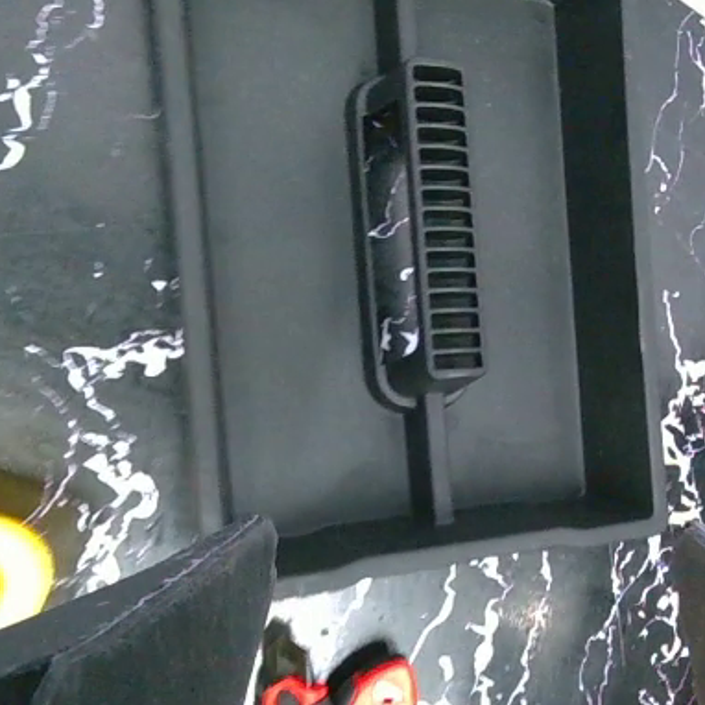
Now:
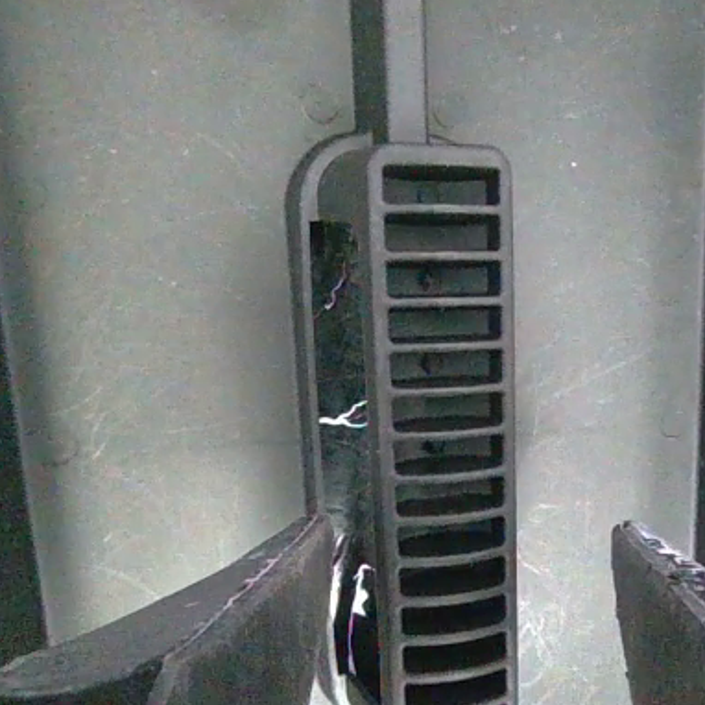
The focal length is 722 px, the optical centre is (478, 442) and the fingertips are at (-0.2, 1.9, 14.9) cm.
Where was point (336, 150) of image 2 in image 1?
[373, 81]
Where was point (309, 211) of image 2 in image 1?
[361, 110]
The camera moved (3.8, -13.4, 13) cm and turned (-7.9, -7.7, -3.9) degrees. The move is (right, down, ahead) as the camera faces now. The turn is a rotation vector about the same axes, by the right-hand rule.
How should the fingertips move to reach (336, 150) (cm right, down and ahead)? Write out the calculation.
Match in image 1: (373, 81)
Lens distortion: small
Corrected for the turn = (373, 81) rotated by (7.9, 7.7, 3.9) degrees = (496, -53)
Disparity in y = -53 - 150 = -203 px
Pixels from centre = -53 - 442 = -495 px
Depth = (focal length * move down - pixels from centre * move ahead) / disparity = (722 * (-13.4) - (-495) * 13) / (-203) = (-9674.8 - (-6435)) / (-203) = -3239.8 / (-203) = 16.0 cm
Right of the camera = (x - centre x) * depth / focal length = (336 - 478) * 16.0 / 722 = -3.1 cm
Down from the camera = (y - centre y) * depth / focal length = (150 - 442) * 16.0 / 722 = -6.5 cm
Offset = (right, down, depth) - fingertips = (-3.1, -6.5, 16.0) - (-0.2, 1.9, 14.9) = (-2.9, -8.4, 1.1) cm
Between the fingers? no
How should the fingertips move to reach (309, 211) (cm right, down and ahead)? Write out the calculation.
Match in image 1: (361, 110)
Lens distortion: small
Corrected for the turn = (361, 110) rotated by (7.9, 7.7, 3.9) degrees = (482, -20)
Disparity in y = -20 - 211 = -231 px
Pixels from centre = -20 - 442 = -462 px
Depth = (focal length * move down - pixels from centre * move ahead) / disparity = (722 * (-13.4) - (-462) * 13) / (-231) = (-9674.8 - (-6006)) / (-231) = -3668.8 / (-231) = 15.9 cm
Right of the camera = (x - centre x) * depth / focal length = (309 - 478) * 15.9 / 722 = -3.7 cm
Down from the camera = (y - centre y) * depth / focal length = (211 - 442) * 15.9 / 722 = -5.1 cm
Offset = (right, down, depth) - fingertips = (-3.7, -5.1, 15.9) - (-0.2, 1.9, 14.9) = (-3.5, -7.0, 1.0) cm
Between the fingers? no
